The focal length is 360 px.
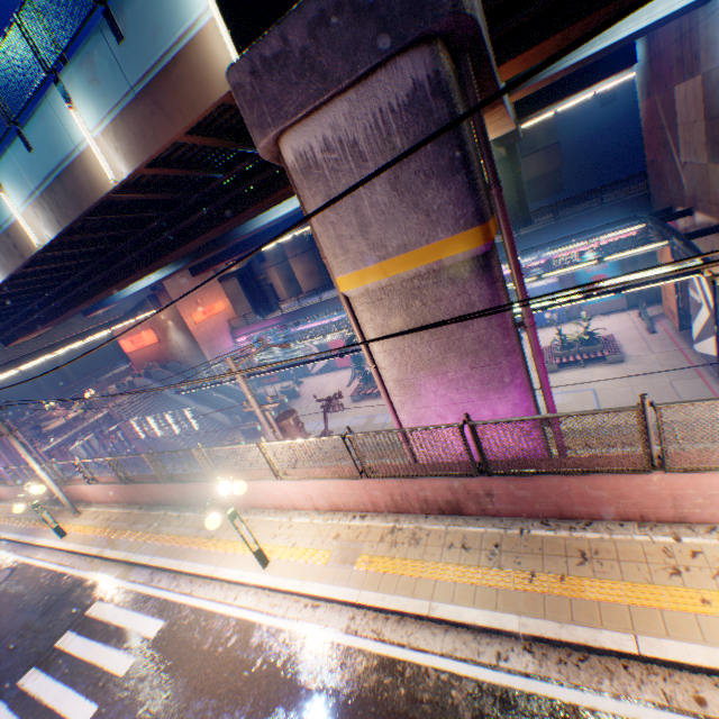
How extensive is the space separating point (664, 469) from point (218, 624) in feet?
28.3

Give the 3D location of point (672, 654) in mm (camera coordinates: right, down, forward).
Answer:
(3746, 3531, 4305)

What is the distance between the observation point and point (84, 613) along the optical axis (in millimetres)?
9406

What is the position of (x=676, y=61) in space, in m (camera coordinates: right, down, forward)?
(12.51, -11.76, 14.17)

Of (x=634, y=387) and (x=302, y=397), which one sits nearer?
(x=634, y=387)

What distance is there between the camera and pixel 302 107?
6262 mm

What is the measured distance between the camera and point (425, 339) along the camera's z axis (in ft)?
24.9

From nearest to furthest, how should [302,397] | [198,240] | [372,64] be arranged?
[372,64] < [198,240] < [302,397]

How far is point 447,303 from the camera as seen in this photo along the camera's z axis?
23.1 feet

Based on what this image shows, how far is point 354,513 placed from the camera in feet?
27.8

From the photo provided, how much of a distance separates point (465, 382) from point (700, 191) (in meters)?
15.3

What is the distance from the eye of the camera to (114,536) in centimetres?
1197

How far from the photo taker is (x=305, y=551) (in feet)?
26.5

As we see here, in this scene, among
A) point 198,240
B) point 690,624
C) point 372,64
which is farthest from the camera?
point 198,240

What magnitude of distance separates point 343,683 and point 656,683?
4.18 m

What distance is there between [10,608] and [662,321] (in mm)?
32452

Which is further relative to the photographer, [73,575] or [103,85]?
[73,575]

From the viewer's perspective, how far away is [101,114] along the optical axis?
884cm

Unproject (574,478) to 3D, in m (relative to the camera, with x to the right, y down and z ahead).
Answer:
(3.52, 1.94, 5.88)

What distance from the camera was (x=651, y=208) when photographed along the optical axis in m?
21.6

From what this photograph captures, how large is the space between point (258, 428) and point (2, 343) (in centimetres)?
1792

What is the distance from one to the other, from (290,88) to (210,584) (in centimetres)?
1058

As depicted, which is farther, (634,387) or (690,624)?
(634,387)
